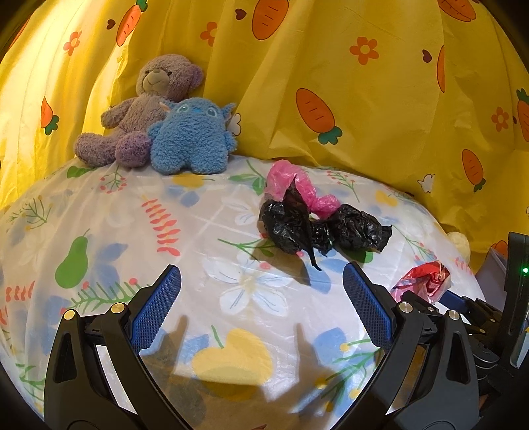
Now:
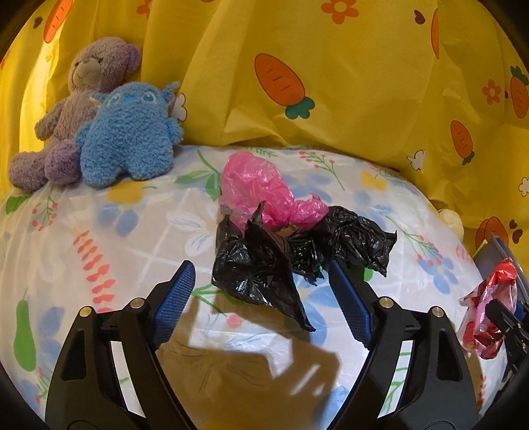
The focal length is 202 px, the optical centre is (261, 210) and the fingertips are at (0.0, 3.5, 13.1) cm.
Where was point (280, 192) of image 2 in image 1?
[307, 187]
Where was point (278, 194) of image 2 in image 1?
[305, 188]
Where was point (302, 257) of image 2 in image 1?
[318, 236]
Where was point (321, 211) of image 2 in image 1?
[334, 204]
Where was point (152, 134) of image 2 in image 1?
[214, 141]
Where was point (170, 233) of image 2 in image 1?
[224, 210]
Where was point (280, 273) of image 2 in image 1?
[302, 227]
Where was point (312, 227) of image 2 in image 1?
[327, 218]
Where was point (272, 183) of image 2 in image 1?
[302, 182]
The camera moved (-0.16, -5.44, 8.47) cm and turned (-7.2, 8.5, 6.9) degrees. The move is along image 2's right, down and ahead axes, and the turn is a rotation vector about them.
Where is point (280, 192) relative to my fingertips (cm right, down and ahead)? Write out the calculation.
In image 1: (307, 187)
Lens distortion: small
Corrected for the turn = (307, 187) rotated by (7.2, -8.5, -6.9) degrees = (272, 158)
Parallax in y = 158 − 192 = -34 px
Pixels from centre = 158 − 210 = -52 px
Depth = (focal length × move down − pixels from centre × move ahead) / parallax = (202 × (-5.44) − (-52) × 8.47) / (-34) = (-1098.88 − (-440.44)) / (-34) = -658.44 / (-34) = 19.4 cm
Right of the camera = (x − centre x) × depth / focal length = (280 − 261) × 19.4 / 202 = 1.8 cm
Down from the camera = (y − centre y) × depth / focal length = (192 − 210) × 19.4 / 202 = -1.7 cm
From the fingertips = (right, down, depth) − fingertips = (1.8, -1.7, 19.4) − (0.0, 3.5, 13.1) = (1.8, -5.2, 6.3) cm
Between the fingers? no
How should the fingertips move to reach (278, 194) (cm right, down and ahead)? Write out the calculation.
In image 1: (305, 188)
Lens distortion: small
Corrected for the turn = (305, 188) rotated by (7.2, -8.5, -6.9) degrees = (271, 159)
Parallax in y = 159 − 194 = -35 px
Pixels from centre = 159 − 210 = -51 px
Depth = (focal length × move down − pixels from centre × move ahead) / parallax = (202 × (-5.44) − (-51) × 8.47) / (-35) = (-1098.88 − (-431.97)) / (-35) = -666.91 / (-35) = 19.1 cm
Right of the camera = (x − centre x) × depth / focal length = (278 − 261) × 19.1 / 202 = 1.6 cm
Down from the camera = (y − centre y) × depth / focal length = (194 − 210) × 19.1 / 202 = -1.5 cm
From the fingertips = (right, down, depth) − fingertips = (1.6, -1.5, 19.1) − (0.0, 3.5, 13.1) = (1.6, -5.0, 6.0) cm
Between the fingers? no
